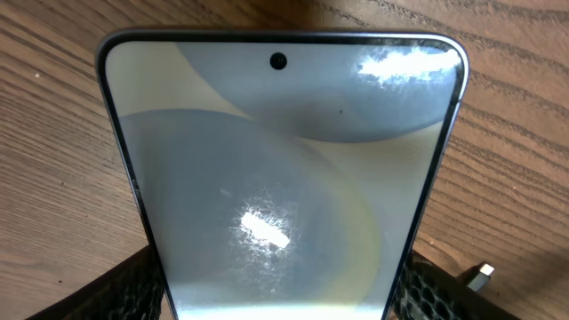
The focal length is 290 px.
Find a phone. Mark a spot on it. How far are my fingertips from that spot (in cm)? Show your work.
Where the fingertips would meet: at (282, 262), depth ≈ 9.5 cm
Phone: at (283, 127), depth ≈ 6.4 cm
Ahead = object depth - fingertip depth = 6.4 - 9.5 = -3.1 cm
Right of the fingertips ≈ 0.1 cm
Down from the fingertips ≈ -4.1 cm
Total distance = sqrt(ahead^2 + right^2 + down^2) = sqrt((-3.1)^2 + 0.1^2 + (-4.1)^2) = 5.1 cm
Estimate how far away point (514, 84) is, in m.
0.129
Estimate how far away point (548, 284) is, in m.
0.227
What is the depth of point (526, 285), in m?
0.227
